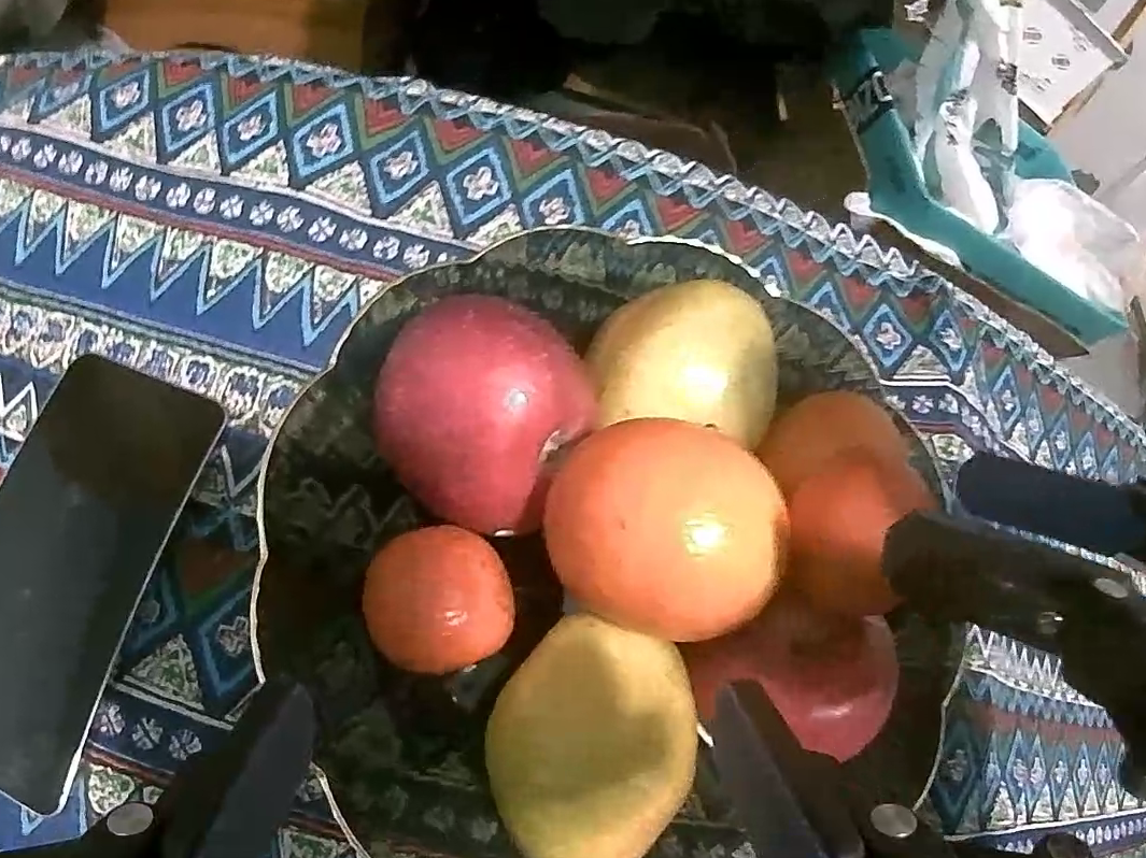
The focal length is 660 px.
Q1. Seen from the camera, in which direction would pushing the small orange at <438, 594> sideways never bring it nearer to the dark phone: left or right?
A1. right

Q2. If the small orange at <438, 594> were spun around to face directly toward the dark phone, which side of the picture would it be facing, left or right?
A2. left

